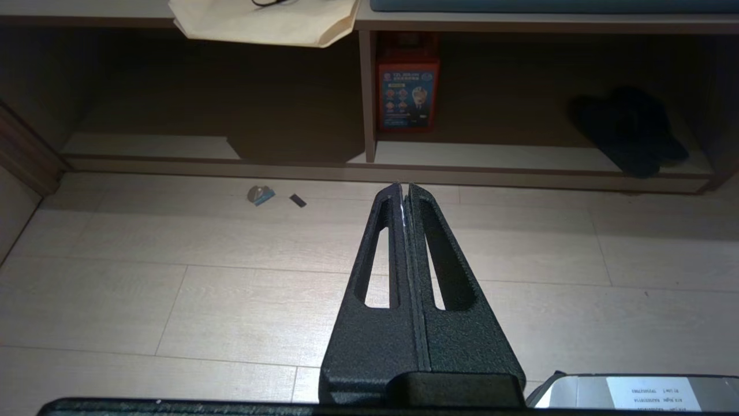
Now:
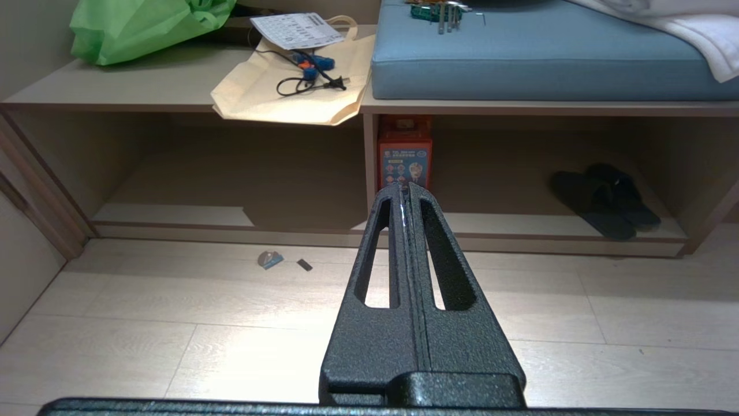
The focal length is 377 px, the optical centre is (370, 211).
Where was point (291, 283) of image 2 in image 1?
[284, 221]
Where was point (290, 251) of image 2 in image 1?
[281, 185]
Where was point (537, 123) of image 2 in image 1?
[561, 34]
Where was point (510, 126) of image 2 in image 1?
[529, 37]
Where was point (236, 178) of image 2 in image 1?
[217, 102]
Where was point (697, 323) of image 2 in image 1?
[708, 265]
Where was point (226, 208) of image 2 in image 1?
[208, 138]
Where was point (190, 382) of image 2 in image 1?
[186, 325]
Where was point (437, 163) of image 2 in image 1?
[444, 83]
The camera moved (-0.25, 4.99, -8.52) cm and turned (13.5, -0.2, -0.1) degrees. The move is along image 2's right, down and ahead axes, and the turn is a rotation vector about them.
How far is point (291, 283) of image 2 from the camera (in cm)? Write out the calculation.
In image 1: (284, 221)
Lens distortion: small
Without the rotation = (284, 221) rotated by (-13.5, 0.2, 0.1) degrees = (282, 312)
Parallax in y = 312 − 283 = 29 px
Pixels from centre = 312 − 211 = 101 px
Depth = (focal length × move down − pixels from centre × move ahead) ÷ parallax = (377 × 4.99 − 101 × (-8.52)) ÷ 29 = (1881.23 − (-860.52)) ÷ 29 = 2741.75 ÷ 29 = 94.5 cm
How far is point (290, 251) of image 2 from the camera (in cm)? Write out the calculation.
In image 1: (281, 185)
Lens distortion: small
Without the rotation = (281, 185) rotated by (-13.5, 0.2, 0.1) degrees = (281, 274)
Parallax in y = 274 − 251 = 23 px
Pixels from centre = 274 − 211 = 63 px
Depth = (focal length × move down − pixels from centre × move ahead) ÷ parallax = (377 × 4.99 − 63 × (-8.52)) ÷ 23 = (1881.23 − (-536.76)) ÷ 23 = 2417.99 ÷ 23 = 105.1 cm
